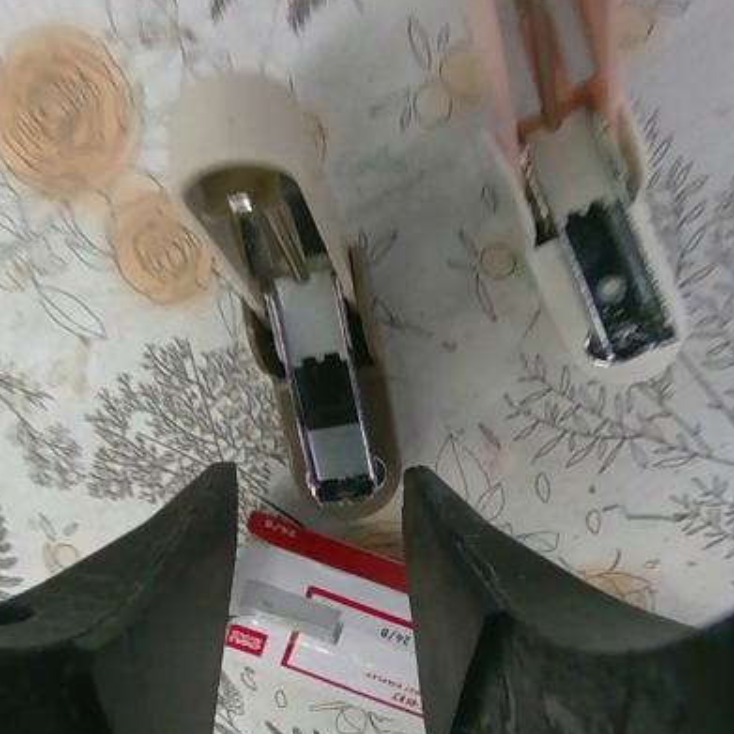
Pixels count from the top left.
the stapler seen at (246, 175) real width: 3.0 cm
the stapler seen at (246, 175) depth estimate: 11.2 cm
